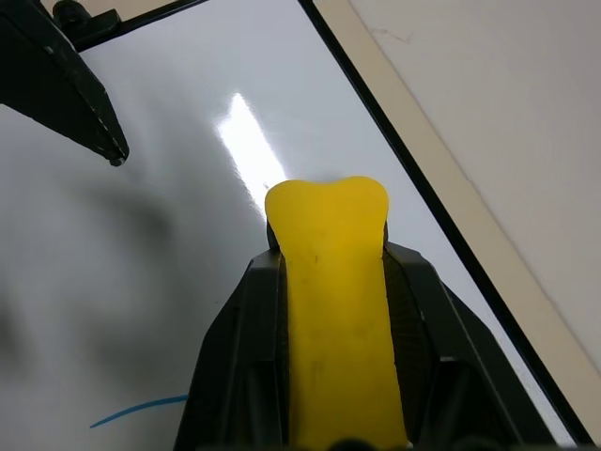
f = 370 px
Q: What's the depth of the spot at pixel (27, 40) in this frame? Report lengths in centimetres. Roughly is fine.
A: 8 cm
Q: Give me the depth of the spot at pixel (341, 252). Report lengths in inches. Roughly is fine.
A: 4 in
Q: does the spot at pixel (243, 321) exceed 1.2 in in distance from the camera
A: Yep
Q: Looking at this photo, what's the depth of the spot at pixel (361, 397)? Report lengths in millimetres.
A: 78 mm
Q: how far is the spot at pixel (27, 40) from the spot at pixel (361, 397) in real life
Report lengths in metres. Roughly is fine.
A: 0.10 m
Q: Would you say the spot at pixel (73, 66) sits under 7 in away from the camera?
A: Yep
